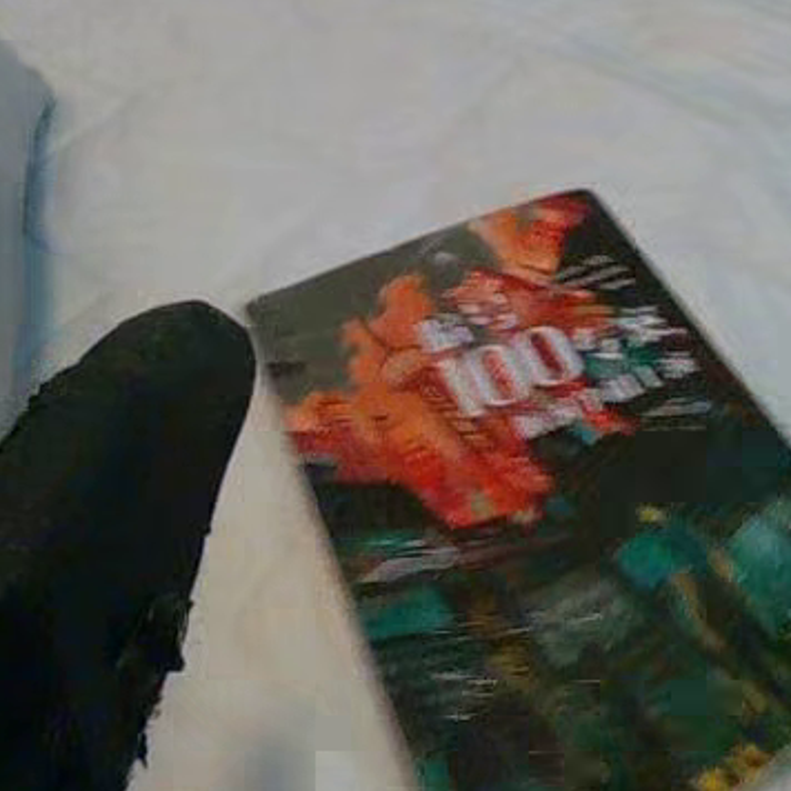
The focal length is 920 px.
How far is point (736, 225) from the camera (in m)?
0.398
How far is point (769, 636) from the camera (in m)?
0.266
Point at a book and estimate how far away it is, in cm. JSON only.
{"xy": [618, 621], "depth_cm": 27.1}
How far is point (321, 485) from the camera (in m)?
0.306
